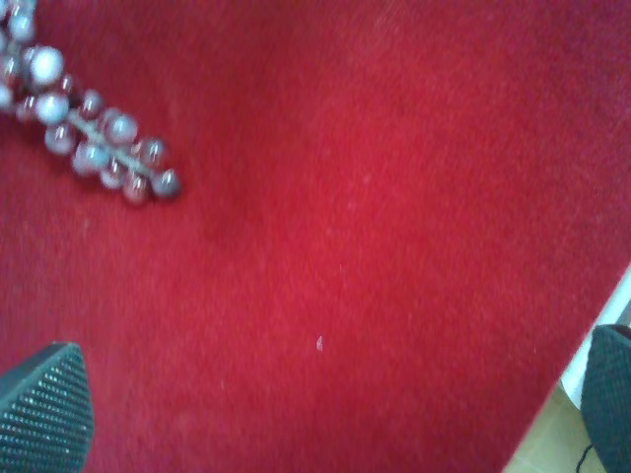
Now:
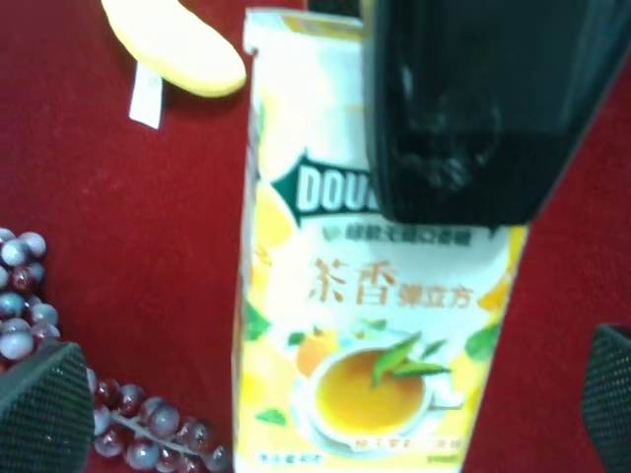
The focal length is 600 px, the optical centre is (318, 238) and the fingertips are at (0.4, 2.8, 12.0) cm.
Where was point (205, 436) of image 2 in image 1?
[159, 153]
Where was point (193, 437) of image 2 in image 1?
[147, 151]
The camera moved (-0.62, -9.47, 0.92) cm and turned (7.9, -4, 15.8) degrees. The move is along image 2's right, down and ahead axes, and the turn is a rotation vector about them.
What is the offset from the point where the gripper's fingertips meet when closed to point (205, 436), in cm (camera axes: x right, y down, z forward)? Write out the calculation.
In image 1: (159, 153)
Lens distortion: small
With the camera's turn undone = (159, 153) rotated by (-7.9, 4, -15.8) degrees = (198, 276)
Disparity in y = 276 - 436 = -160 px
Pixels from centre = 276 - 238 = 38 px
Depth = (focal length * move down - pixels from centre * move ahead) / disparity = (600 * (-9.47) - 38 * 0.92) / (-160) = (-5682 - 34.96) / (-160) = -5716.96 / (-160) = 35.7 cm
Right of the camera = (x - centre x) * depth / focal length = (205 - 318) * 35.7 / 600 = -6.7 cm
Down from the camera = (y - centre y) * depth / focal length = (436 - 238) * 35.7 / 600 = 11.8 cm
Offset = (right, down, depth) - fingertips = (-6.7, 11.8, 35.7) - (0.4, 2.8, 12.0) = (-7.1, 9.0, 23.7) cm
Is that point where the fingertips would close? no
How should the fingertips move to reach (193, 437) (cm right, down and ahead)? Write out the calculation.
In image 1: (147, 151)
Lens distortion: small
With the camera's turn undone = (147, 151) rotated by (-7.9, 4, -15.8) degrees = (186, 277)
Disparity in y = 277 - 437 = -160 px
Pixels from centre = 277 - 238 = 39 px
Depth = (focal length * move down - pixels from centre * move ahead) / disparity = (600 * (-9.47) - 39 * 0.92) / (-160) = (-5682 - 35.88) / (-160) = -5717.88 / (-160) = 35.7 cm
Right of the camera = (x - centre x) * depth / focal length = (193 - 318) * 35.7 / 600 = -7.4 cm
Down from the camera = (y - centre y) * depth / focal length = (437 - 238) * 35.7 / 600 = 11.8 cm
Offset = (right, down, depth) - fingertips = (-7.4, 11.8, 35.7) - (0.4, 2.8, 12.0) = (-7.8, 9.0, 23.7) cm
Is that point where the fingertips would close? no
